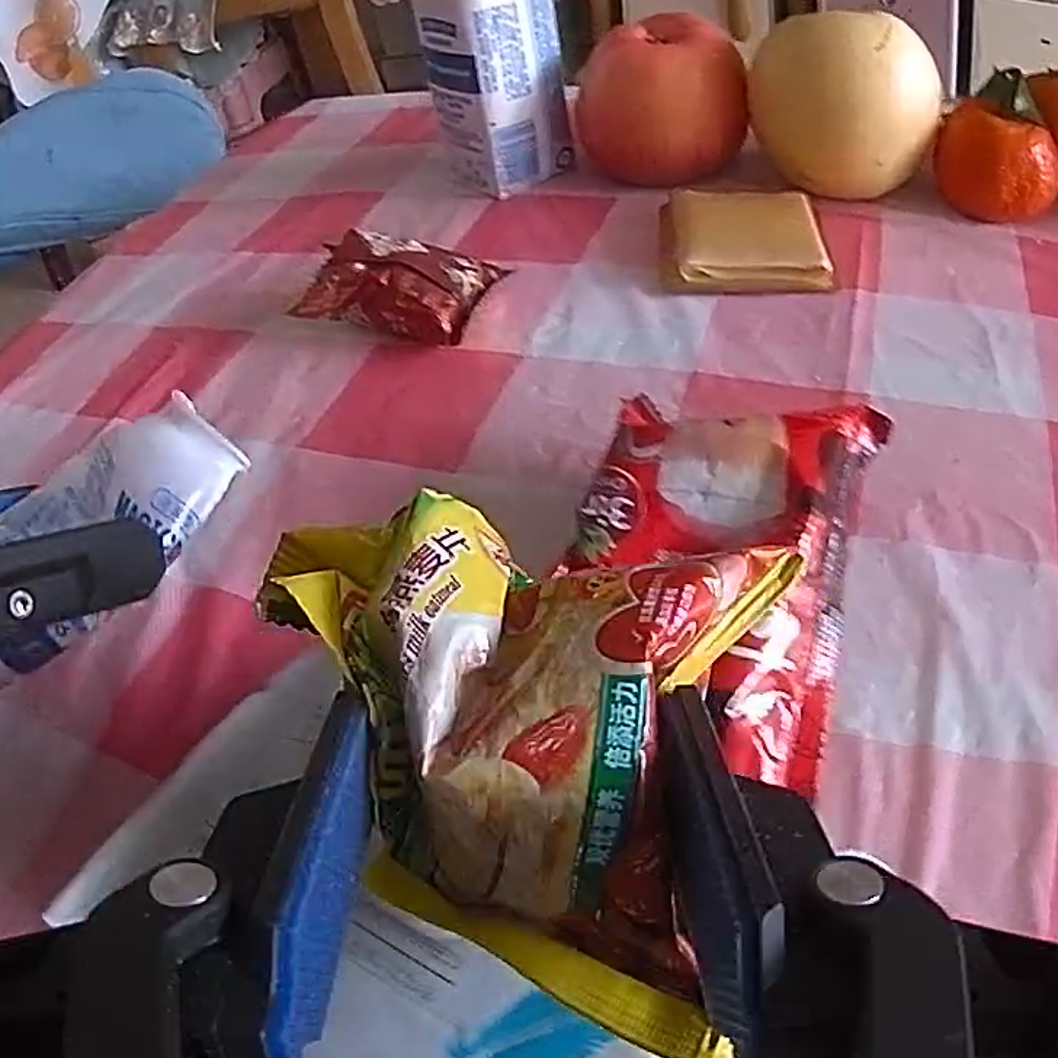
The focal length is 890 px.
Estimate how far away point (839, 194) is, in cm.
32.1
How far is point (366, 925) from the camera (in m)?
0.138
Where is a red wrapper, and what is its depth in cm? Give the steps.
Location: (413, 291)
Opposite edges: (389, 334), (409, 241)
Apparent span = sqrt((409 - 389)**2 + (334 - 241)**2) = 95 px
Real span ~ 3.3 cm
Depth = focal length * real span / apparent span = 890 * 3.3 / 95 = 30.9 cm
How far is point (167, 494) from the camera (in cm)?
19.7
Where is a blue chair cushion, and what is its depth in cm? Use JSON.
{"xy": [90, 160], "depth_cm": 65.6}
